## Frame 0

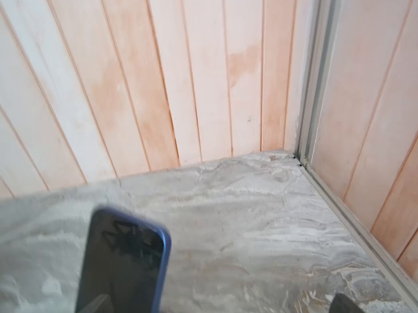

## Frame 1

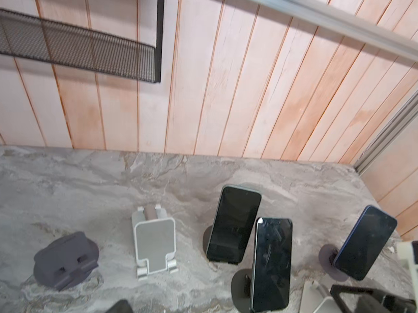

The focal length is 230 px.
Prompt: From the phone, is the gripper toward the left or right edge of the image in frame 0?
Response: right

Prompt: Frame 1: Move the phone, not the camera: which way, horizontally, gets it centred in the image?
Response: left

